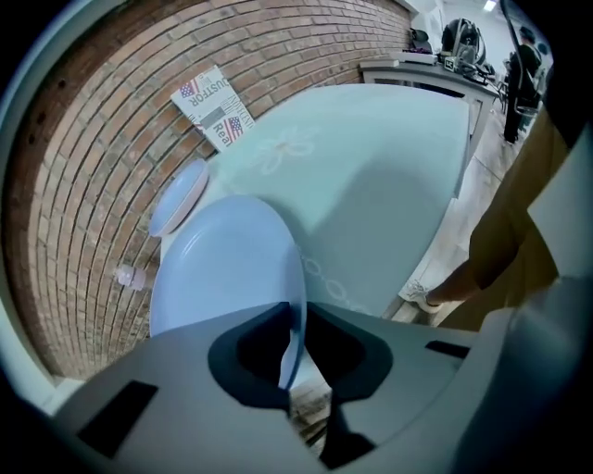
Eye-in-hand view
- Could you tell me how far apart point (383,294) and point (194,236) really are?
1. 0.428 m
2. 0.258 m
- 2. 0.258 m
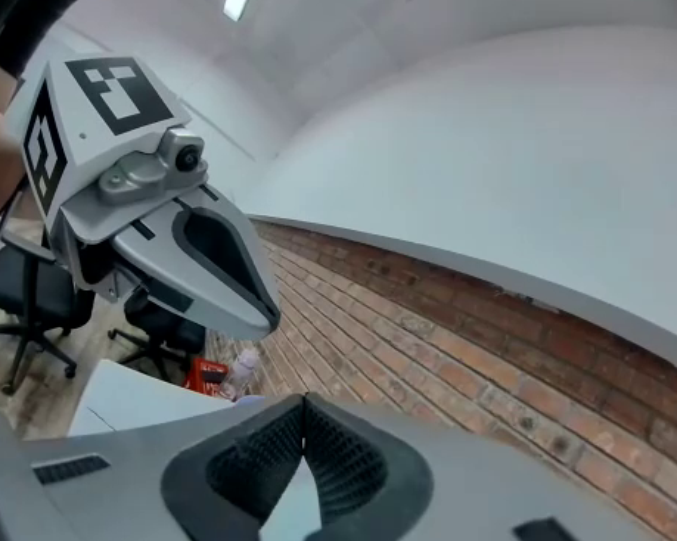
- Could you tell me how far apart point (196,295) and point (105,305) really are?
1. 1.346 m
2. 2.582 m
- 2. 2.582 m
